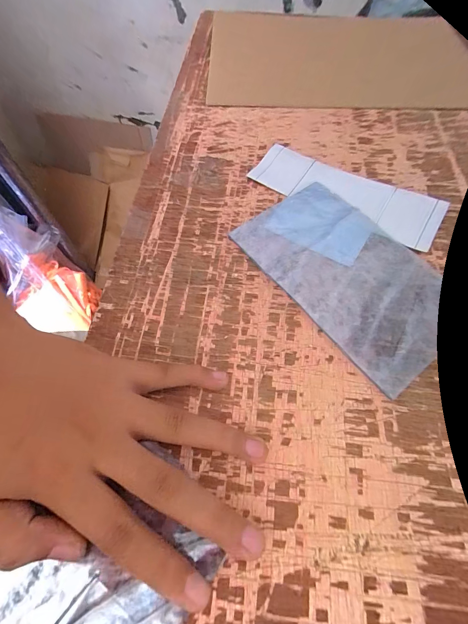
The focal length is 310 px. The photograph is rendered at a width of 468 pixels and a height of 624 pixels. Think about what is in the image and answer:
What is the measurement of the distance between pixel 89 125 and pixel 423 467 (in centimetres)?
135.3

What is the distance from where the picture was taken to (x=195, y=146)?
316 millimetres

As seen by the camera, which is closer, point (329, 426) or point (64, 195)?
point (329, 426)

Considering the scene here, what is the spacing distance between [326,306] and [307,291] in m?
0.02

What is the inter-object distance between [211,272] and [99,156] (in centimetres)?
120.6

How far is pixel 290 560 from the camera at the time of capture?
0.15 m

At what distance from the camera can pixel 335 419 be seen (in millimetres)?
187

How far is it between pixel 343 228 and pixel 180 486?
0.733ft

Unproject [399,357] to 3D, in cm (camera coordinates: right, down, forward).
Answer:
(11.0, 3.1, 20.3)

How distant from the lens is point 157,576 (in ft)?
0.46

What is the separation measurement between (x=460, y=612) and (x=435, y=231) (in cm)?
24.7

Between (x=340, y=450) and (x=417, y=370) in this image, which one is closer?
(x=340, y=450)

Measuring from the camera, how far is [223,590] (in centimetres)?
14.9

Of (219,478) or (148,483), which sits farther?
(219,478)

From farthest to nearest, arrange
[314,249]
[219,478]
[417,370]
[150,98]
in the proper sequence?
[150,98]
[314,249]
[417,370]
[219,478]

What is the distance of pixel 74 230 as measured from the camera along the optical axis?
1286 mm

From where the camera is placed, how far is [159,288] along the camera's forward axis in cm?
23.3

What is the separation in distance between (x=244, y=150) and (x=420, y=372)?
260 mm

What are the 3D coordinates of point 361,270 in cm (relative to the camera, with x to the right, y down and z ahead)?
(9.9, -3.3, 23.7)

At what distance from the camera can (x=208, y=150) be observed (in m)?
0.31

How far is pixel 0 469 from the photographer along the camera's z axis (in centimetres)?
13.9

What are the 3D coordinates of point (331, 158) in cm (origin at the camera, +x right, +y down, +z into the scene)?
(9.9, -15.6, 30.9)

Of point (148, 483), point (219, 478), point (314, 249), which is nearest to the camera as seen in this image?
point (148, 483)
